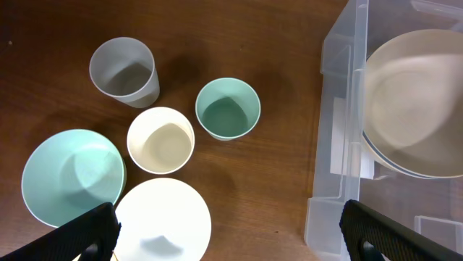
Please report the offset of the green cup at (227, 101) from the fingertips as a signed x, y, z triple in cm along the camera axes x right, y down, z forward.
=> (-0.6, -7.9, 25.8)
